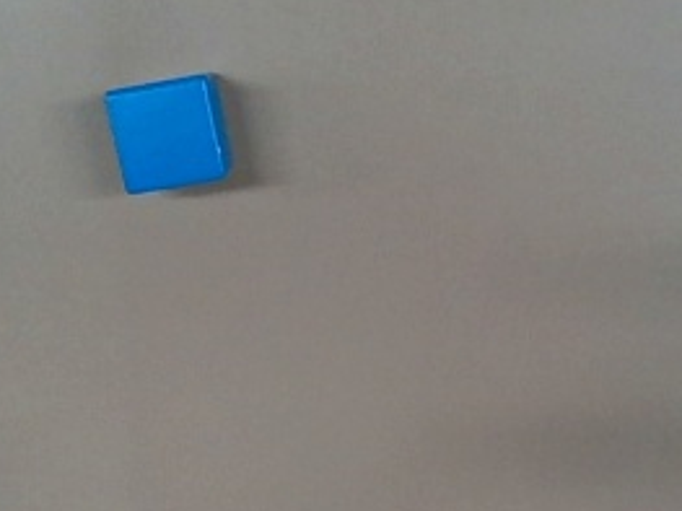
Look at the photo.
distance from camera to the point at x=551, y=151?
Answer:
546 millimetres
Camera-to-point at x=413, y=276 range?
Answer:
558 millimetres
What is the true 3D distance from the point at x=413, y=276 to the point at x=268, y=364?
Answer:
95 millimetres
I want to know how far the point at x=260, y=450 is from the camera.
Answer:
577 millimetres
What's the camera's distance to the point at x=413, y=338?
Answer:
565 millimetres
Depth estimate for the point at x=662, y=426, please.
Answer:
579 millimetres
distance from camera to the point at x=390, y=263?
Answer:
556 millimetres
